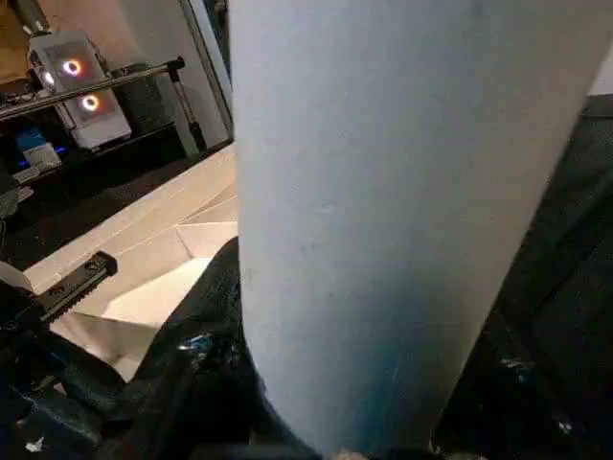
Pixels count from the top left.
In the actual world, the leg at column 383, row 212 is how far from the surface at column 500, row 379? No need to be exact.
4 cm
What's the distance from my viewpoint to the leg at column 383, row 212? No need to be exact.
5 cm
distance camera the surface at column 371, row 56
No need to be exact.
4 cm
i need the depth for the surface at column 496, row 370
No need to be exact.
7 cm
The surface at column 339, row 146 — depth? No need to be exact.
5 cm
How far off is the surface at column 514, row 136 from whoever took this picture? No need to be exact.
4 cm
